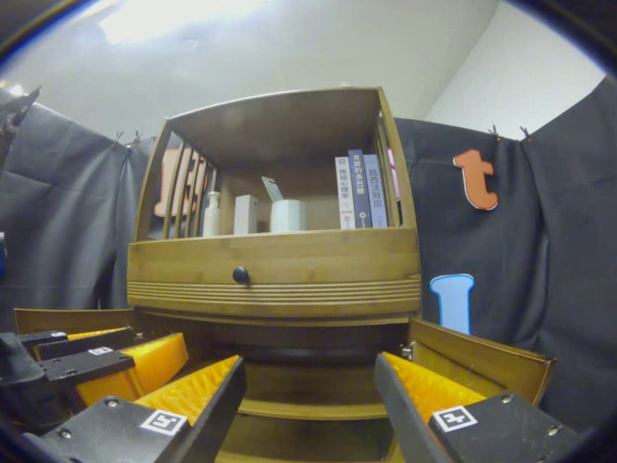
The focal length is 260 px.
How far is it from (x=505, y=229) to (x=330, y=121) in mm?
753

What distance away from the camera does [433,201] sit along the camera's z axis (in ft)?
2.662

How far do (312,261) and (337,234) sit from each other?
0.195 ft

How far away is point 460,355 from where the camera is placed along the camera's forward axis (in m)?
0.187

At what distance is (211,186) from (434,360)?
81.6cm

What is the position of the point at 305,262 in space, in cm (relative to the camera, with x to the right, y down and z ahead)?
(-0.4, 5.0, 35.6)

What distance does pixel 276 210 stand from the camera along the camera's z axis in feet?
1.725

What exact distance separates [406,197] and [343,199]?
206 mm

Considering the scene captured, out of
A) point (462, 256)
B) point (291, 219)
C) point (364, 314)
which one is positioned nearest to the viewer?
point (364, 314)

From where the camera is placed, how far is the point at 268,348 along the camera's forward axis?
660 millimetres

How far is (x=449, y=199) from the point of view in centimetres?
80.5

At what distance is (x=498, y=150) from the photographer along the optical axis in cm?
84.3

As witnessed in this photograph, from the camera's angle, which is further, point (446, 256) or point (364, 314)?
point (446, 256)

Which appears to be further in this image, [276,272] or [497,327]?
[497,327]

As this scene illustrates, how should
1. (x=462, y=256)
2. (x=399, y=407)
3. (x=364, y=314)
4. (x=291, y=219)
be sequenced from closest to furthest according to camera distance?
(x=399, y=407), (x=364, y=314), (x=291, y=219), (x=462, y=256)

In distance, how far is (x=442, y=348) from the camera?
0.739ft

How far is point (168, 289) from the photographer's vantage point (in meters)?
0.373

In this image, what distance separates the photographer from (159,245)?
0.397 meters

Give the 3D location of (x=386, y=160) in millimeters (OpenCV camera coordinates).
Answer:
(189, -200, 574)

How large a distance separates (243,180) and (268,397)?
0.727 metres

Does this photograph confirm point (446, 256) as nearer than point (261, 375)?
No

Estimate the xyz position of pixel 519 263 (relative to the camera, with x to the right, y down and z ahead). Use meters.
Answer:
(0.775, 0.105, 0.672)

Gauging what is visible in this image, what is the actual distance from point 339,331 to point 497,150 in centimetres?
109.6
